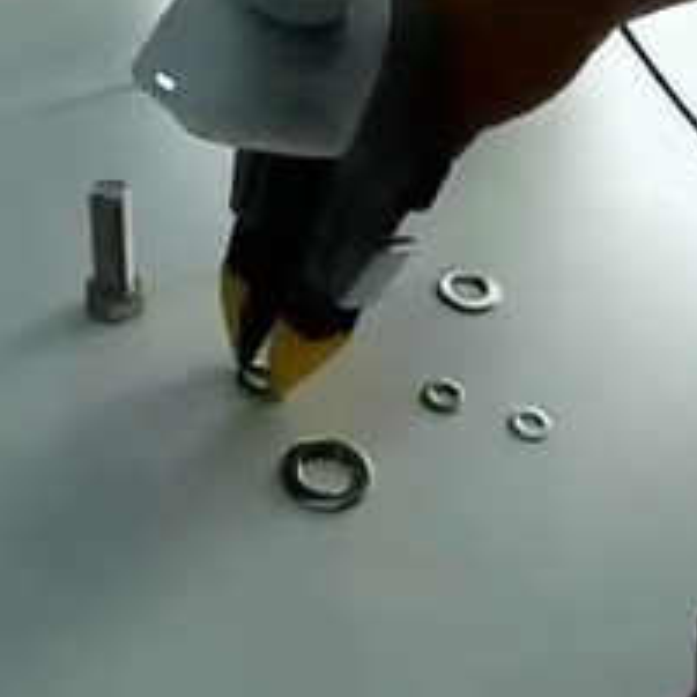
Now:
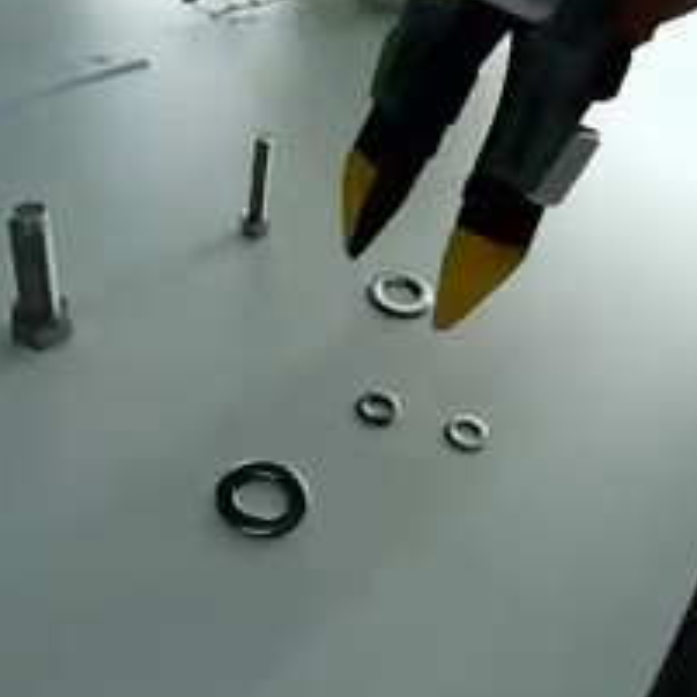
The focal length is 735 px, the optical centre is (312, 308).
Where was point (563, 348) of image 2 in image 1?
[624, 349]
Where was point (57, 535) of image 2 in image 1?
[120, 498]
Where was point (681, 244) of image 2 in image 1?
out of view
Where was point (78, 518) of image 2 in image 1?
[142, 483]
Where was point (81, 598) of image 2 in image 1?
[141, 559]
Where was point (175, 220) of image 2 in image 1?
hidden
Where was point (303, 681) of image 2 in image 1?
[357, 651]
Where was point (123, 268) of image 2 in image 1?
[196, 253]
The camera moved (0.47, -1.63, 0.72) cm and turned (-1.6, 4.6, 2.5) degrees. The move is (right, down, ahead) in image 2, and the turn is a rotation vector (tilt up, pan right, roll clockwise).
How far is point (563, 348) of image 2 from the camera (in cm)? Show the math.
Match in image 1: (624, 349)
Lens distortion: too large to triangulate
Depth by eye ≈ 37.9 cm
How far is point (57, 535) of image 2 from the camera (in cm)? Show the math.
Match in image 1: (120, 498)
Lens distortion: too large to triangulate
Depth by eye ≈ 25.3 cm
